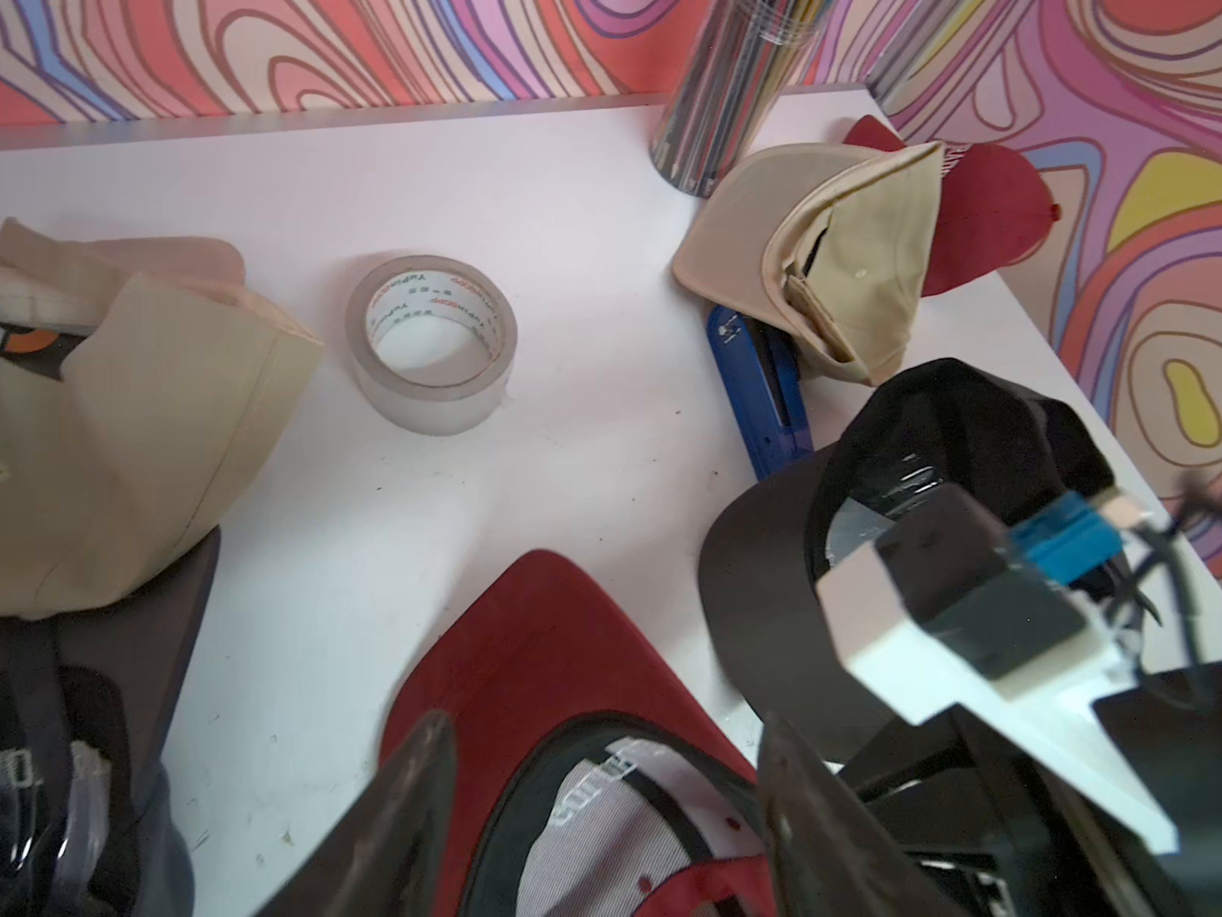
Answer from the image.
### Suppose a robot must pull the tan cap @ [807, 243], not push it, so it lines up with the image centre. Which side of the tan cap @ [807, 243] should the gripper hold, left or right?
left

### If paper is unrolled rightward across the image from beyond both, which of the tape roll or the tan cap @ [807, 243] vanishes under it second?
the tan cap

